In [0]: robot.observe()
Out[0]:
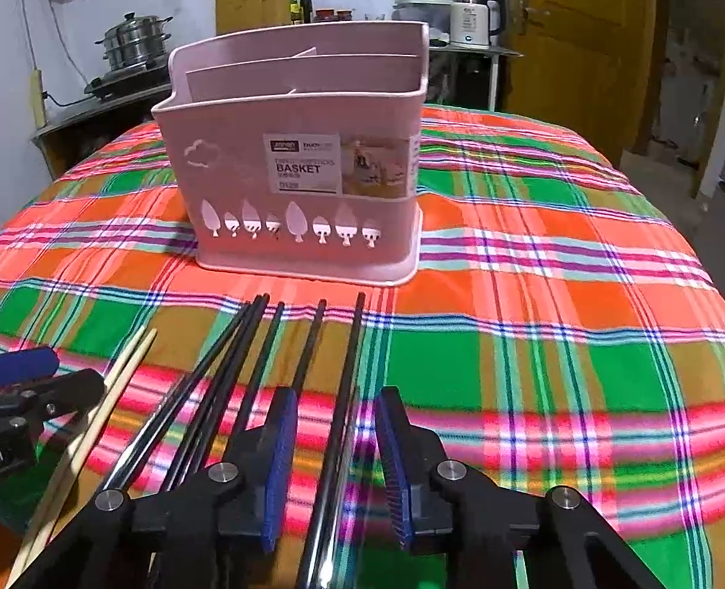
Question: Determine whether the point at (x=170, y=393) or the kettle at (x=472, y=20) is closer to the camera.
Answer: point at (x=170, y=393)

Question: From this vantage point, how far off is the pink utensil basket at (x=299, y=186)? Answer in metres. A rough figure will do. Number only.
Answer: 0.19

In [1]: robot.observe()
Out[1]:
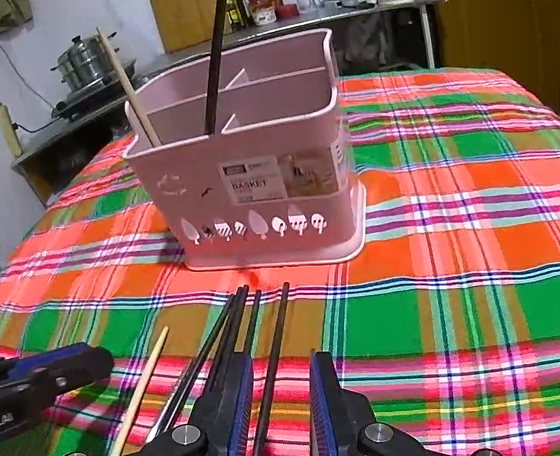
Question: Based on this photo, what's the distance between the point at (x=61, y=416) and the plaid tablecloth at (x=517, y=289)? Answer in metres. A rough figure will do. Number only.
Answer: 0.33

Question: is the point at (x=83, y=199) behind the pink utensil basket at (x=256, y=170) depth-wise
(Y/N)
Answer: Y

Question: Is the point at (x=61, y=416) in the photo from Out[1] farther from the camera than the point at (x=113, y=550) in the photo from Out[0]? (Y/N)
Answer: Y

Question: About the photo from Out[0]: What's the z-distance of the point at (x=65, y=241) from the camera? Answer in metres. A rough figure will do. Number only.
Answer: 0.26

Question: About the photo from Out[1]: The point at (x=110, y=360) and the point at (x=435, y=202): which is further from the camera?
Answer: point at (x=435, y=202)

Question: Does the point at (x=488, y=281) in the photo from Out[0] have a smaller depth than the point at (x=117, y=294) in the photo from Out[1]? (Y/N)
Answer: Y

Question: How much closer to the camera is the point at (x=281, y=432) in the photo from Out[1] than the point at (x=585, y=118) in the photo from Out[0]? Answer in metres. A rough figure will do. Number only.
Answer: 1.28

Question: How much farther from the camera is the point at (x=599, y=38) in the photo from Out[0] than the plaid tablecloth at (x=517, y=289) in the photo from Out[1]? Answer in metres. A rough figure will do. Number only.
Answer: 0.99

